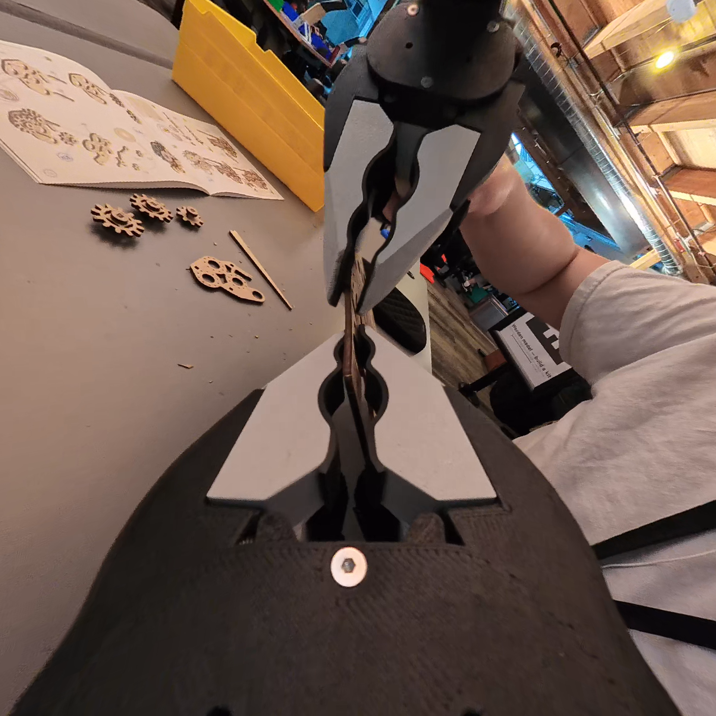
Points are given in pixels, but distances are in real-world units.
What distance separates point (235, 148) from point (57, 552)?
1.665 feet

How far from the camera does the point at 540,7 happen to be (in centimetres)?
419.3

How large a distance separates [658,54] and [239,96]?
6171 millimetres

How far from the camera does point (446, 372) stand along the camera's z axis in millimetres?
2496

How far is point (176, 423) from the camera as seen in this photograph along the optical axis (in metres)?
0.170

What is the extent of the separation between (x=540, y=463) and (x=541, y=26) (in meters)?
6.719

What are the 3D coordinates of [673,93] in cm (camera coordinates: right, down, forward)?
(406.0, -341.2, 386.8)

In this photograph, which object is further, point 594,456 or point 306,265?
point 306,265

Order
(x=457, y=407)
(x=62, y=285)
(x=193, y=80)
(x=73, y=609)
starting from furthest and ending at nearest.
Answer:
(x=193, y=80) → (x=62, y=285) → (x=73, y=609) → (x=457, y=407)

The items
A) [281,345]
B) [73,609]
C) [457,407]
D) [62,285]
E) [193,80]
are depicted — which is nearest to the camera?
[457,407]

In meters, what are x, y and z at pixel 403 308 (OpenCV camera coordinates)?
(0.073, -0.080, 0.482)

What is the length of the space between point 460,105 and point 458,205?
2.05 inches

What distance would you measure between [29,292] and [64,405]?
0.226ft

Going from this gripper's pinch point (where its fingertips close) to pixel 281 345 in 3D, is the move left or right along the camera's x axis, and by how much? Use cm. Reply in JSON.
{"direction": "left", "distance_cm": 6.8}

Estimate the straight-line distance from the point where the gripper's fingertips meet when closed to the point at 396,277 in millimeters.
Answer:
32

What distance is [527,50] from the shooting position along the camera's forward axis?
436.4cm

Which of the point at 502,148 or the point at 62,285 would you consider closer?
the point at 502,148

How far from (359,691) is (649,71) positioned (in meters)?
6.686

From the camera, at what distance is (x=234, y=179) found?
38.3 centimetres

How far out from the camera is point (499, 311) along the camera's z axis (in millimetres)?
4252

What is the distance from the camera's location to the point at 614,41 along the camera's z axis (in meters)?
3.563

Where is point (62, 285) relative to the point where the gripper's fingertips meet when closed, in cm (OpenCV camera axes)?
(-16.8, -2.7, 1.9)

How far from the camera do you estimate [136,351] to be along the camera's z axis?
177 millimetres

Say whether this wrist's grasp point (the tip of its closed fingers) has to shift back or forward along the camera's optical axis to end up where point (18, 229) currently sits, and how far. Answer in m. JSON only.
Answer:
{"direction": "forward", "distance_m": 0.020}

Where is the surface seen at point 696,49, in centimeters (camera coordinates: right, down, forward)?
(358.8, -328.0, 318.9)

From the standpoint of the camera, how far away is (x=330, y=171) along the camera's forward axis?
14.8 cm

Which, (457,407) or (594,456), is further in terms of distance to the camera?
(594,456)
